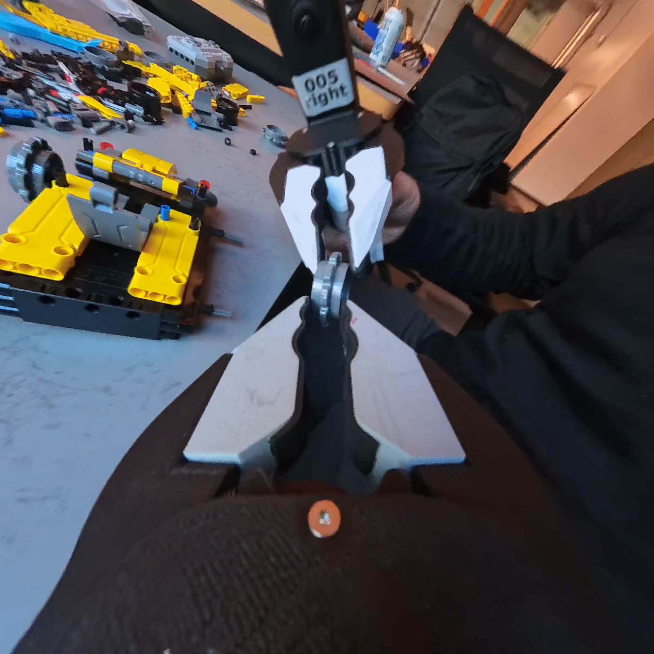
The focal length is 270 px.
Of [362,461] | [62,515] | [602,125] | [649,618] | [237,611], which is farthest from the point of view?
[602,125]

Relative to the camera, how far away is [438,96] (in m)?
0.92

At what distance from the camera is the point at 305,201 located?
0.558ft

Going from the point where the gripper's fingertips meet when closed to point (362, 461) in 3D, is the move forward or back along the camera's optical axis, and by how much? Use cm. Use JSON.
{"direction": "back", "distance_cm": 7.8}

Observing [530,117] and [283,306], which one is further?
[530,117]

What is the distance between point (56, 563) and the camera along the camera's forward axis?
0.10 metres

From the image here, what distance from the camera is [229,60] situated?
444mm

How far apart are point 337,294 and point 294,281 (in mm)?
126

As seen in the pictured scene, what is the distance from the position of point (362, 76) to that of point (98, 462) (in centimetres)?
76.9

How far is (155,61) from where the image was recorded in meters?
0.36

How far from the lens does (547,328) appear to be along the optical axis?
22.1cm

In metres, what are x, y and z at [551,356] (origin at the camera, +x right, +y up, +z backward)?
(0.167, -0.022, -0.204)

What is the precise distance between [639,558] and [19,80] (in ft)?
1.78

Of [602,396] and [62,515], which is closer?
[62,515]

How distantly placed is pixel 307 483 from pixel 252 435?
108mm

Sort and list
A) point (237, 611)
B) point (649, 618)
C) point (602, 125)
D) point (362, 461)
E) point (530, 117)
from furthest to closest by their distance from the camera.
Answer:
point (602, 125)
point (530, 117)
point (649, 618)
point (362, 461)
point (237, 611)

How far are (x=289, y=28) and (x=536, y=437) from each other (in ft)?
0.97

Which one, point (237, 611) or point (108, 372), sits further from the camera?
point (108, 372)

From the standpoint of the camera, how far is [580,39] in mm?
4255

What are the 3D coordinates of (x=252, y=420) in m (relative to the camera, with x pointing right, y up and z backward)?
(-0.019, -0.025, -0.072)

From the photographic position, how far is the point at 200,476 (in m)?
0.06

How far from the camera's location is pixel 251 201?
0.28 metres

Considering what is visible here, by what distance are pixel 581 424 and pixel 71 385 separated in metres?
0.28

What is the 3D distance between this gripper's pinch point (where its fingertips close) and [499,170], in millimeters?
1192

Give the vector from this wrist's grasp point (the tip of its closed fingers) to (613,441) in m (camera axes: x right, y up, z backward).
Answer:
(0.160, -0.079, 0.000)

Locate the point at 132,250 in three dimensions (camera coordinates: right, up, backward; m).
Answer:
(-0.109, 0.043, -0.154)

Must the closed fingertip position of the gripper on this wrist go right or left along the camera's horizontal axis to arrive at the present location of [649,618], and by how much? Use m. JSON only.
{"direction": "right", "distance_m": 0.154}
